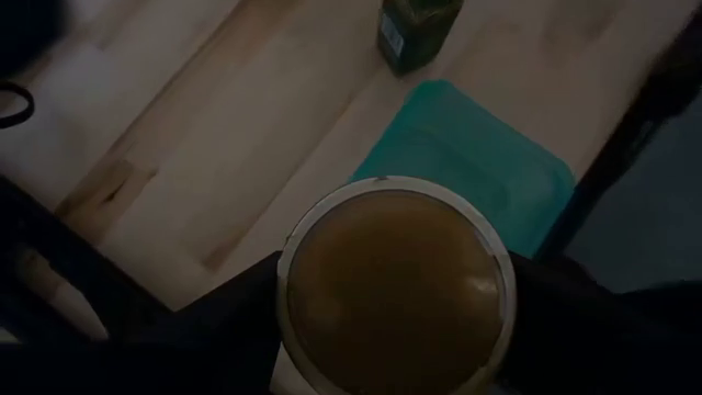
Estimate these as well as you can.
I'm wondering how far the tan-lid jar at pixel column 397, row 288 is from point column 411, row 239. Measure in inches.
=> 0.5 inches.
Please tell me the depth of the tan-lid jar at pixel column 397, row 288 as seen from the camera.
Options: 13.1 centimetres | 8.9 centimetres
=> 8.9 centimetres
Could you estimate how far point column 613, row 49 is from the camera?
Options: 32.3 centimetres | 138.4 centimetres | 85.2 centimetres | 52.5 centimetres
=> 32.3 centimetres
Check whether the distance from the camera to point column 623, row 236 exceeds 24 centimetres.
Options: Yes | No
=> Yes
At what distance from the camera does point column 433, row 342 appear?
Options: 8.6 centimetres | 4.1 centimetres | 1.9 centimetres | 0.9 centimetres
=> 8.6 centimetres
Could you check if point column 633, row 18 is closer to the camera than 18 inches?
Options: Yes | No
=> Yes
